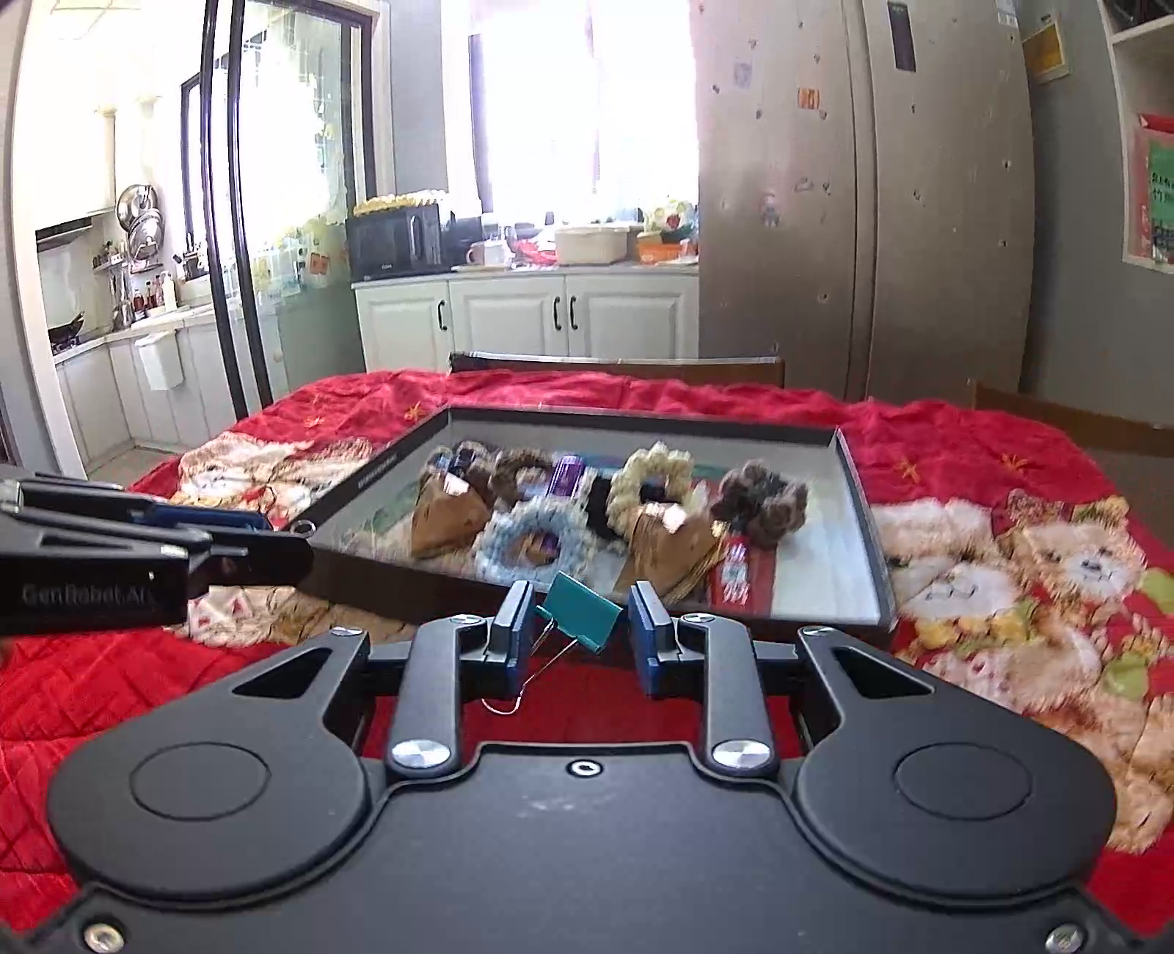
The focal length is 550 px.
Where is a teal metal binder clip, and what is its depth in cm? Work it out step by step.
Location: (588, 617)
Edge pixels: (566, 634), (592, 591)
Size in the image = √((592 - 566)² + (634 - 591)²) = 50 px
Real size ≈ 1.2 cm
Depth = focal length · real size / size in the image = 550 · 1.2 / 50 = 13.2 cm
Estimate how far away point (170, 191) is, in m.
2.597
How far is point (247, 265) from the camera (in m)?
1.544
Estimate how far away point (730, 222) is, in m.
1.209
